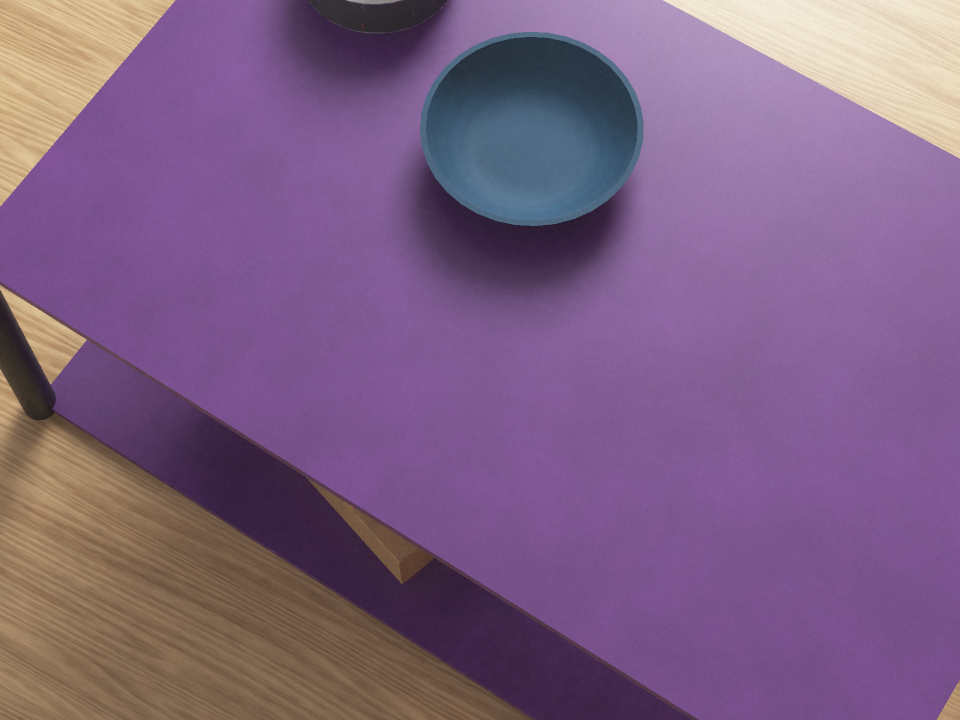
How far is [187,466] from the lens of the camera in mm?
1139

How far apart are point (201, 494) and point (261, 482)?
1.34 inches

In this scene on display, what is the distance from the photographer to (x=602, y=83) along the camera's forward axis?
1007 mm

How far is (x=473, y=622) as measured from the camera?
110.0cm

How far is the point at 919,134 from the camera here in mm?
1227

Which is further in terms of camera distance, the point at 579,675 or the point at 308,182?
the point at 579,675

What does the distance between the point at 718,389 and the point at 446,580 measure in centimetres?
22.9

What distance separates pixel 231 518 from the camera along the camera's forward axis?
1.126 m

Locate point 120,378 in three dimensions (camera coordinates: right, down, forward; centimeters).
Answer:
(-20.7, 1.1, 116.1)

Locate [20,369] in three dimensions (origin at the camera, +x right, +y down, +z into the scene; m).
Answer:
(-0.249, 0.005, 1.095)

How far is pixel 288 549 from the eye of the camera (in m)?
1.118

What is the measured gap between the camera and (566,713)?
107.9 centimetres

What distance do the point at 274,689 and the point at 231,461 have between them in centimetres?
13.3

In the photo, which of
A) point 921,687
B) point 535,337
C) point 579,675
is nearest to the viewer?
point 921,687

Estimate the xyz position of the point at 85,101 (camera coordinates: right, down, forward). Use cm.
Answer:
(-24.3, -15.9, 124.4)

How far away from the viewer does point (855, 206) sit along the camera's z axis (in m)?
0.994

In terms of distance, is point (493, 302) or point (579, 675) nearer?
point (493, 302)

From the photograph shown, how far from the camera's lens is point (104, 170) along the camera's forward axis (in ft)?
3.307

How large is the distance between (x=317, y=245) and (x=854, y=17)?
44.5cm

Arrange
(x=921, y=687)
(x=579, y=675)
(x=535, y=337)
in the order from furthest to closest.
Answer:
(x=579, y=675)
(x=535, y=337)
(x=921, y=687)

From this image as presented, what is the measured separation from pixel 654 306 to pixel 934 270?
138 millimetres

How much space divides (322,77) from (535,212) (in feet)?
0.447
